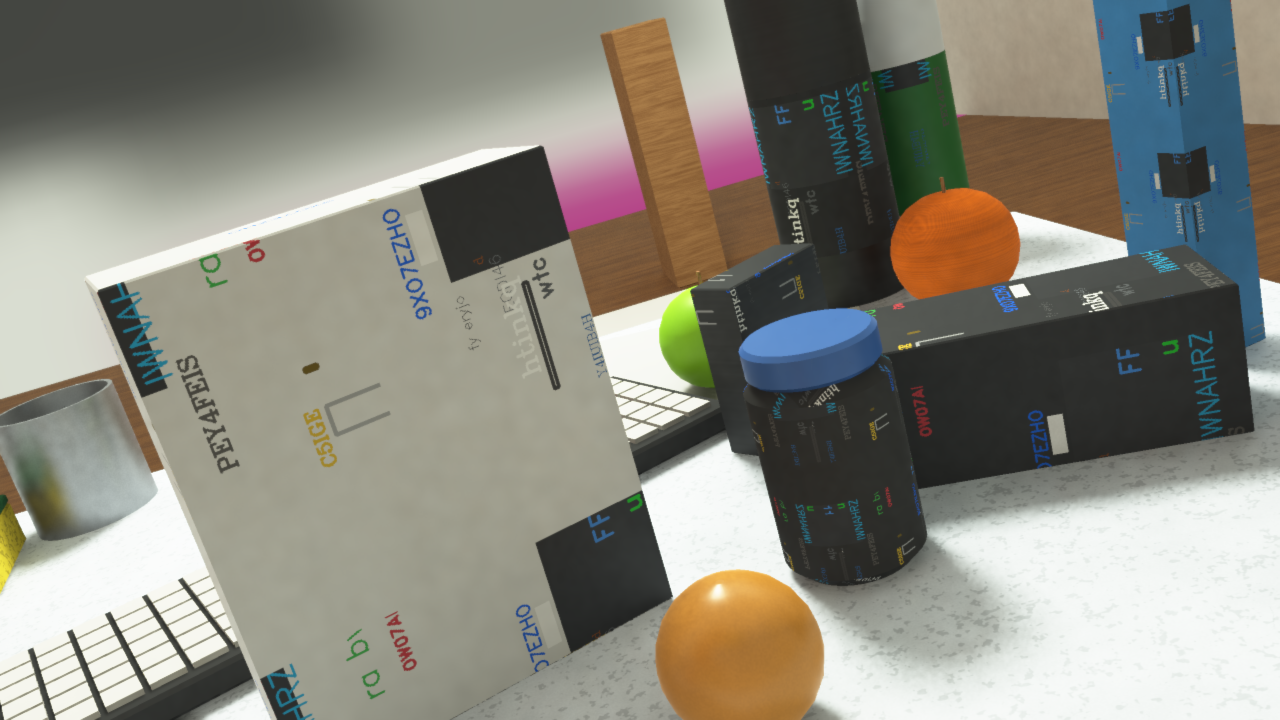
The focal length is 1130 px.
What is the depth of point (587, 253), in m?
4.655
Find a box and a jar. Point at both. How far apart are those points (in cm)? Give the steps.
Box: at (393, 439), depth ≈ 41.4 cm
Jar: at (833, 446), depth ≈ 43.2 cm
Offset across the image ≈ 16.4 cm
Depth offset = 43.2 - 41.4 = 1.8 cm
Total distance = sqrt(offset across the image^2 + depth offset^2) = sqrt(16.4^2 + 1.8^2) = 16.5 cm
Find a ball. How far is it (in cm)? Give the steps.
Location: (739, 650)
Edges: (656, 644), (823, 644)
Apparent size = 823 - 656 = 167 px
True size ≈ 5.4 cm
Distance from the camera = focal length * true size / apparent size = 1130 * 5.4 / 167 = 36.5 cm
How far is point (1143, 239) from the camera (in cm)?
57.7
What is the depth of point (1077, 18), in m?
4.431
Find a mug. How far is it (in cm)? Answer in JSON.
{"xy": [75, 460], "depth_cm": 77.1}
